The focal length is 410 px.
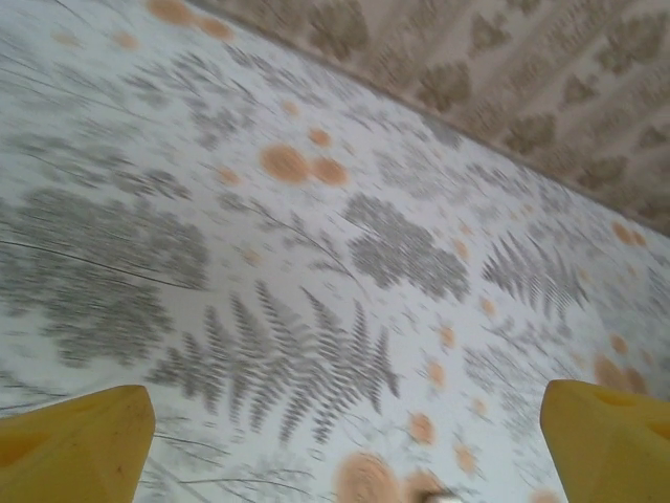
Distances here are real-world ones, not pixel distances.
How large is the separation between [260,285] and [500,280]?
0.239m

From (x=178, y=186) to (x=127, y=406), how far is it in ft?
0.714

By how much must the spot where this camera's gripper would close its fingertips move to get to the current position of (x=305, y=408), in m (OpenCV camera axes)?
(-0.022, 0.058, 0.148)

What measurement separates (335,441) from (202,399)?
0.267 ft

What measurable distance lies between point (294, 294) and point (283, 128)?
157mm

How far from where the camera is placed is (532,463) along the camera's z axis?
29.8cm

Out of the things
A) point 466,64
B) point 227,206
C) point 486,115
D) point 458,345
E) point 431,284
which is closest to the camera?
point 227,206

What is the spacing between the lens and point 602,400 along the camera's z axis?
0.256 feet

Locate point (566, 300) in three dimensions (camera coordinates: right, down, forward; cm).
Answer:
(23.9, 5.0, 42.3)

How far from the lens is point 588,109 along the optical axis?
50.1 centimetres

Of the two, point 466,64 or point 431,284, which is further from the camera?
point 466,64

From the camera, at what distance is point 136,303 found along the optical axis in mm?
227

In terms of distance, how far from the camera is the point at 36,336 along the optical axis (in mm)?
198

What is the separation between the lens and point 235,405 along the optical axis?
0.225 metres

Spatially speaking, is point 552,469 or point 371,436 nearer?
point 371,436

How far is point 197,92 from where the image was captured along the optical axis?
0.328m

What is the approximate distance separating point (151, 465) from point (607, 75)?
57.1 centimetres

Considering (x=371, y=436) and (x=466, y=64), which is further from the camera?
(x=466, y=64)

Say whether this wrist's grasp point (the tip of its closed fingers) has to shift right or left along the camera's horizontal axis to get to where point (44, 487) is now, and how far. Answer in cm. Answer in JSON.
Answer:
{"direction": "left", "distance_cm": 4.7}

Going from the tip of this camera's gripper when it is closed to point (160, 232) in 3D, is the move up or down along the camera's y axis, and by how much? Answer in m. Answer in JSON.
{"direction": "up", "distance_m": 0.047}

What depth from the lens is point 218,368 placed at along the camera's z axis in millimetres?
230

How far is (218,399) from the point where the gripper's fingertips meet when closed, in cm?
15.3

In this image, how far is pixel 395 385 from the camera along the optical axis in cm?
27.8

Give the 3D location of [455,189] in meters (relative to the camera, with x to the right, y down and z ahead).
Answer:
(0.124, -0.066, 0.429)

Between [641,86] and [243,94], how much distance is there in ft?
1.496

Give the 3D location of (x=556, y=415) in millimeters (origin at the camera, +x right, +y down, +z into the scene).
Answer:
(47, 36, 88)

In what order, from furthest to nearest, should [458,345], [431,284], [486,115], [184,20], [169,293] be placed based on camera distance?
1. [486,115]
2. [184,20]
3. [431,284]
4. [458,345]
5. [169,293]
